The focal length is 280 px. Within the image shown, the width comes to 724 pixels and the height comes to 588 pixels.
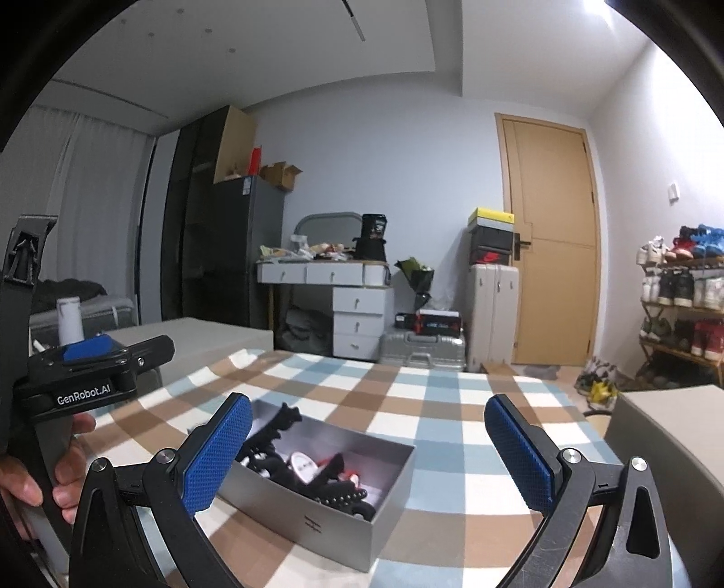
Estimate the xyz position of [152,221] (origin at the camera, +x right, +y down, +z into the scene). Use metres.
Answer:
(-2.337, -1.003, 2.195)

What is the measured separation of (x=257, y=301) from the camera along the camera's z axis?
2.03m

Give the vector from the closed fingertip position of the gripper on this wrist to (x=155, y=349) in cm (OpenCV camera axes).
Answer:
(-13.9, -1.4, 1.0)

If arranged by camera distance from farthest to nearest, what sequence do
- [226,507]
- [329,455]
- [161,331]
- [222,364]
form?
[161,331], [222,364], [329,455], [226,507]

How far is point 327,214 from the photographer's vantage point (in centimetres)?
214.6

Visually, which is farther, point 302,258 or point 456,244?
point 456,244

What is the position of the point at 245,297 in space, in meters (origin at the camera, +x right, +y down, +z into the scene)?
(-0.923, -0.129, 1.926)

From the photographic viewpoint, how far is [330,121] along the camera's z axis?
210.4 centimetres

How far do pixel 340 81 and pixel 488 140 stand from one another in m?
1.54

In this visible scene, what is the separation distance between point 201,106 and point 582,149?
369.0 centimetres

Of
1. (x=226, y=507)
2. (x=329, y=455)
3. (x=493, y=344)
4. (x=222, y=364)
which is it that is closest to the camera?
(x=226, y=507)

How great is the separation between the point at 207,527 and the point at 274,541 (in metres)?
0.06

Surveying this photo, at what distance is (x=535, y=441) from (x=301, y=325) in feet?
6.74

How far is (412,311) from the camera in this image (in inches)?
82.09

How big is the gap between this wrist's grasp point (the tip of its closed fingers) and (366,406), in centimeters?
31.2

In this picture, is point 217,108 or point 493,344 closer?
point 493,344

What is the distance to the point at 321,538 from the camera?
142mm

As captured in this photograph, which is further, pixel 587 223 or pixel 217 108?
pixel 217 108

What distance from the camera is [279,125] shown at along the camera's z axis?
2.22 metres

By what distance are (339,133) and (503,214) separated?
159.3 centimetres

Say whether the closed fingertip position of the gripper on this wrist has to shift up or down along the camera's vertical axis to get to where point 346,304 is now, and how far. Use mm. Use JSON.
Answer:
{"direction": "up", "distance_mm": 101}

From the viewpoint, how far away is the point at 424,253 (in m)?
2.07

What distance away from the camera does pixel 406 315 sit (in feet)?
5.31

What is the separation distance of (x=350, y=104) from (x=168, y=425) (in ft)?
8.96

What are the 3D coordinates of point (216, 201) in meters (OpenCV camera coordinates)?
(-1.277, -0.934, 1.920)

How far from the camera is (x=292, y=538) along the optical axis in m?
0.15

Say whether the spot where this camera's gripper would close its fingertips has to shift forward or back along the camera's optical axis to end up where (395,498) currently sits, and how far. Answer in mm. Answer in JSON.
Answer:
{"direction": "forward", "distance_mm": 36}
